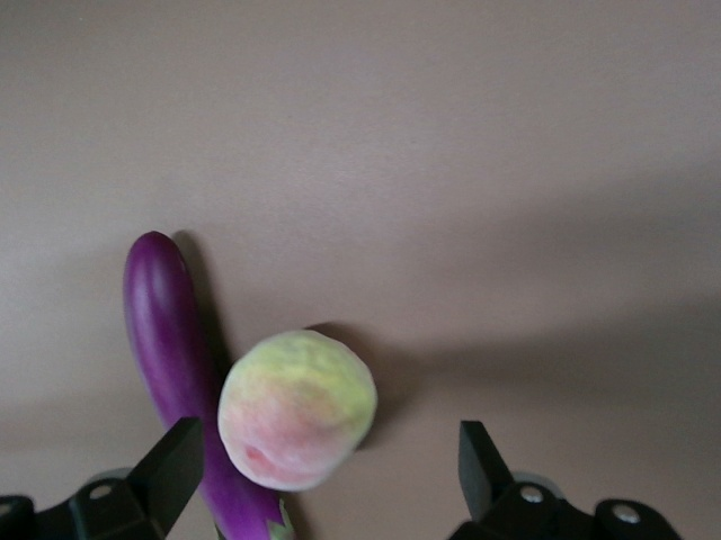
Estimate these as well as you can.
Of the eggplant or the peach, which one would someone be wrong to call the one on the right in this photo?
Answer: the eggplant
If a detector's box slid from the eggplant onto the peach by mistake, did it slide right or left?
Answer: right
